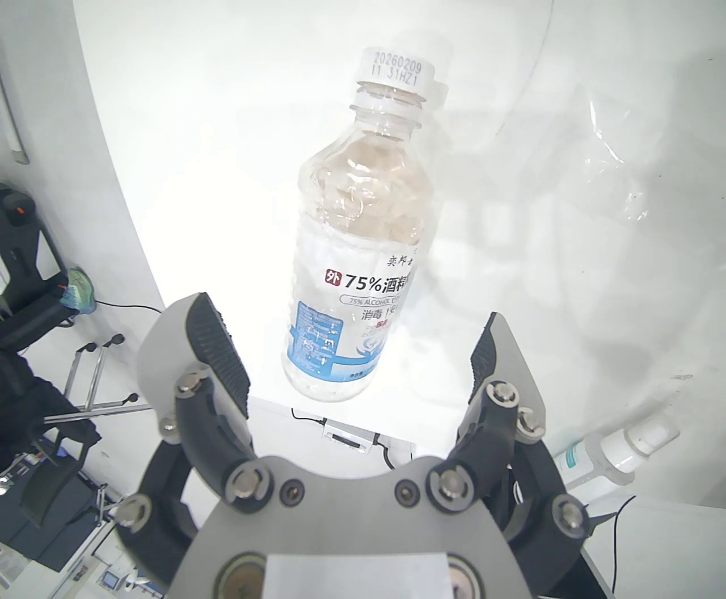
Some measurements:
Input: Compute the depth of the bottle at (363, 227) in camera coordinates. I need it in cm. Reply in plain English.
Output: From the viewpoint of this photo, the bottle at (363, 227) is 11.3cm away.
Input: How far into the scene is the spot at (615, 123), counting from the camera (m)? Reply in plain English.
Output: The range from the camera to the spot at (615, 123) is 0.113m.
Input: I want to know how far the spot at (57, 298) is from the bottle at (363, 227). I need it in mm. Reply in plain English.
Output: A string stretched from the spot at (57, 298) to the bottle at (363, 227) would measure 1912mm.
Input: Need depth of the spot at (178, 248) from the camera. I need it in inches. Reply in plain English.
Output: From where the picture was taken, the spot at (178, 248) is about 8.9in away.
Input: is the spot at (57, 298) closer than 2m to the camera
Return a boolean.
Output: True
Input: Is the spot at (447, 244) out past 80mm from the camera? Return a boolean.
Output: True
